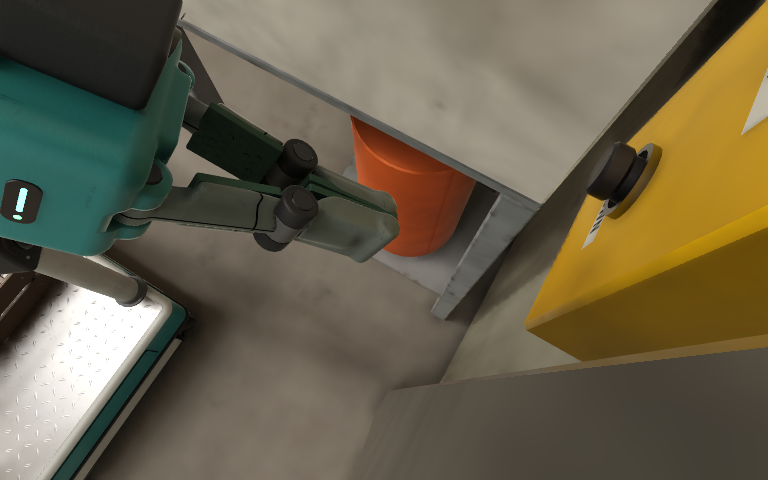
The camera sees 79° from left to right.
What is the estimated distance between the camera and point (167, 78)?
143 millimetres

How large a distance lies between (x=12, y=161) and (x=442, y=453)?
0.382 ft

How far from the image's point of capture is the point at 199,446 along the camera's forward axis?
1.22 m

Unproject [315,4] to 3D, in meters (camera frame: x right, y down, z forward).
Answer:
(-0.061, -0.210, 0.415)

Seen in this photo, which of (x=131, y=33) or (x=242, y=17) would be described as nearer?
(x=131, y=33)

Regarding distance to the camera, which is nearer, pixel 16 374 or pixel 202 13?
pixel 202 13

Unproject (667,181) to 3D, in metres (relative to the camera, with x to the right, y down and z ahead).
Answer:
(0.102, -0.021, 0.169)

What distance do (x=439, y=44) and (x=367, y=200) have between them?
0.23 metres

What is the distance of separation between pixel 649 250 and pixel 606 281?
0.088ft

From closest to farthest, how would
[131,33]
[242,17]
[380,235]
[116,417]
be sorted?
[131,33] < [380,235] < [242,17] < [116,417]

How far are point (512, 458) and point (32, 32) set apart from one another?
0.13 metres

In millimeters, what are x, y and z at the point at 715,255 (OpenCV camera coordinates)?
(85, 4, 120)

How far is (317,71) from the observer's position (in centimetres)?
51.3

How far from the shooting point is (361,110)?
1.757 ft

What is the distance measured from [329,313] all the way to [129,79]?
48.80 inches

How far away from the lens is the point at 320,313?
1328 millimetres

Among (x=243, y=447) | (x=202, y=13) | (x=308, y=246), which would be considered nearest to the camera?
(x=202, y=13)

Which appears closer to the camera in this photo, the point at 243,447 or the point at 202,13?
the point at 202,13

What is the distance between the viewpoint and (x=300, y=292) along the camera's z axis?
1347 millimetres

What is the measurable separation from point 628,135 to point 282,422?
1.06 m

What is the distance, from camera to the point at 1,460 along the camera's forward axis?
3.249 feet

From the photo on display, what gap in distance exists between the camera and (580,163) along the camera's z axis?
0.95 meters

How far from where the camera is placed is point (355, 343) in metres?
1.30
